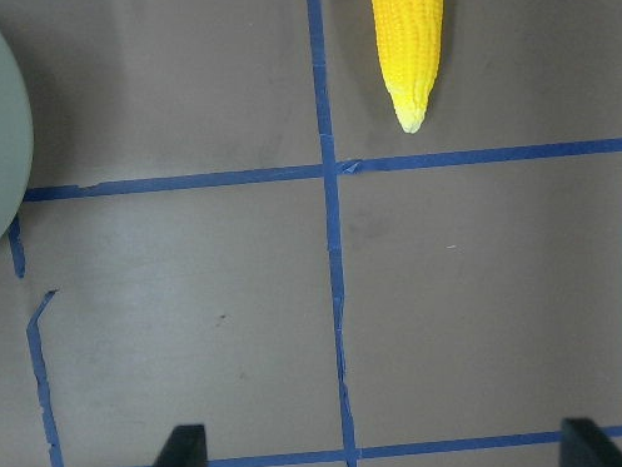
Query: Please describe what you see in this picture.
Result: A gray surface marked with a grid of blue tape has a yellow corn cob at the top, a pale rounded object at the left edge, and two dark gripper fingertips at the bottom.
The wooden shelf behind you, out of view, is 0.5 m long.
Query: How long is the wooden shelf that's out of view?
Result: The wooden shelf is 0.5 m long.
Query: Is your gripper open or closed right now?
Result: Your gripper is open, with its two dark fingertips far apart.
Query: Distance of the point at (274, 367) from camera < 300 mm? (Y/N)
Result: N.
Query: What's the distance from my viewpoint to the corn at pixel (406, 11)? Roughly is fine. Answer in a sentence.
Result: The z-distance from the camera to the corn at pixel (406, 11) is 368 mm.
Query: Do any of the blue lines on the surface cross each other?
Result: Yes, they do.
